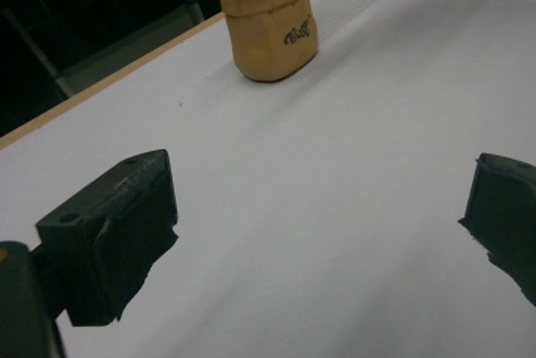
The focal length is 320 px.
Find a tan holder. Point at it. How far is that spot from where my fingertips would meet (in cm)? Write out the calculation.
Where the fingertips would meet: pixel (327, 197), depth ≈ 11.2 cm
Tan holder: pixel (271, 38), depth ≈ 26.9 cm
Ahead = object depth − fingertip depth = 26.9 − 11.2 = 15.7 cm
Right of the fingertips ≈ -3.1 cm
Down from the fingertips ≈ -12.4 cm
Distance = √(ahead² + right² + down²) = √(15.7² + (-3.1)² + (-12.4)²) = 20.2 cm
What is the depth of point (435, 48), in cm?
27.9
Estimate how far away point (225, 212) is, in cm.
19.6
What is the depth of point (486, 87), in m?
0.227
